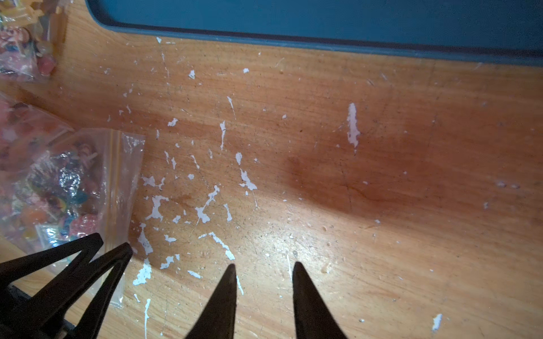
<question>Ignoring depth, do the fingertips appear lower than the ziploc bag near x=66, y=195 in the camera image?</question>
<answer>Yes.</answer>
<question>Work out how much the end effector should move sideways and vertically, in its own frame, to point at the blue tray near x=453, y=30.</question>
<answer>Right 113 mm and up 105 mm.</answer>
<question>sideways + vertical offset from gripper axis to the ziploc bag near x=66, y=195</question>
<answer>Left 207 mm and down 27 mm.</answer>
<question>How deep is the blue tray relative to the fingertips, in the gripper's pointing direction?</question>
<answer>75 mm.</answer>
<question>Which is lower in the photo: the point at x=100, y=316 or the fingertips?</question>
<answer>The point at x=100, y=316.</answer>
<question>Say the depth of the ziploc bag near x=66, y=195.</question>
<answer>196 mm.</answer>
